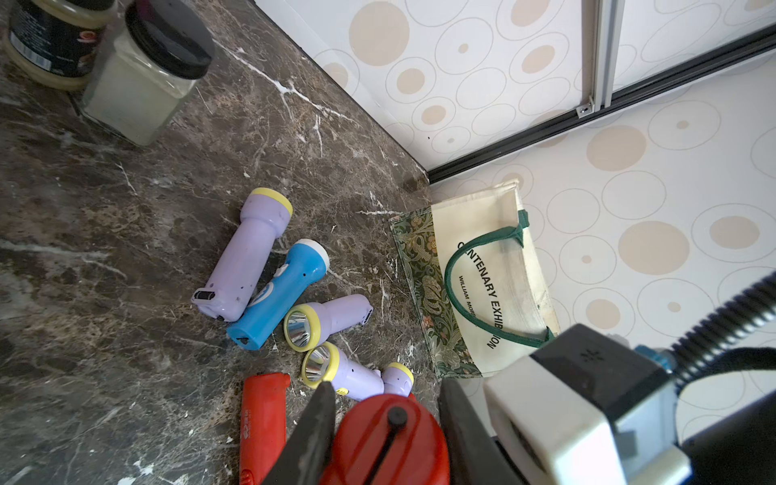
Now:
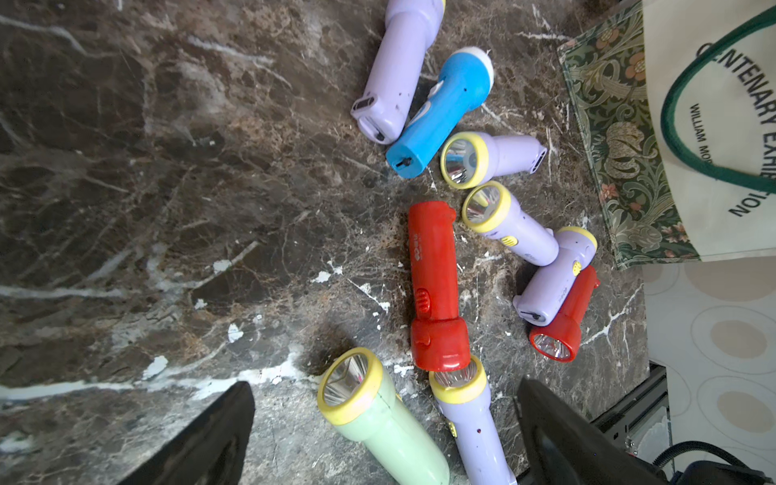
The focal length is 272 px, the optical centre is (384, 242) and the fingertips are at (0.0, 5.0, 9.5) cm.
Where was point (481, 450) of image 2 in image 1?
out of view
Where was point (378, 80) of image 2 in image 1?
[222, 275]
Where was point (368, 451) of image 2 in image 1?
out of view
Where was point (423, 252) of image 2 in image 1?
[252, 429]
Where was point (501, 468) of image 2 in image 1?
out of view
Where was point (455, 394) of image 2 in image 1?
out of view
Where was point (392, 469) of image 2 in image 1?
out of view
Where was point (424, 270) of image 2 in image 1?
[251, 449]
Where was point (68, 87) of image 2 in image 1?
out of view
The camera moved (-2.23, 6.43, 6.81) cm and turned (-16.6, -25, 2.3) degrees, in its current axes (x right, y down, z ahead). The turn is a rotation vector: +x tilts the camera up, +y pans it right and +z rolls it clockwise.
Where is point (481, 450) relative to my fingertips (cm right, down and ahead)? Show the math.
In image 1: out of view, so can't triangulate
Depth by eye ≈ 21.8 cm
Right of the camera ≈ 7.9 cm
Down from the camera ≈ 15.6 cm
From the fingertips = (right, down, depth) − fingertips = (7.9, 15.6, 21.8) − (0.0, 5.0, 9.5) = (7.9, 10.6, 12.3) cm
Is that point where the fingertips would close? no
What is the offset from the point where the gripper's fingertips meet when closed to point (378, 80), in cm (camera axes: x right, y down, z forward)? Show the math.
In image 1: (222, 275)
Lens distortion: small, but non-square pixels can throw off triangulation
Depth by eye ≈ 19.4 cm
Right of the camera ≈ -0.4 cm
Down from the camera ≈ -10.8 cm
From the fingertips = (right, down, depth) − fingertips = (-0.4, -10.8, 19.4) − (0.0, 5.0, 9.5) = (-0.4, -15.8, 9.9) cm
Is that point where the fingertips would close? no
